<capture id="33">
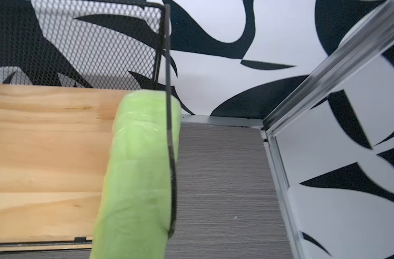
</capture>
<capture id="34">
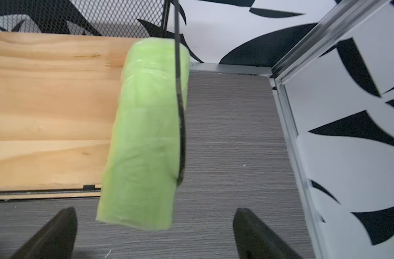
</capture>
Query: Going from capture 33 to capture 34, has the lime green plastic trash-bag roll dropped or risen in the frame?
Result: Risen
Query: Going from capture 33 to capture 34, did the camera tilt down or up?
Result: Down
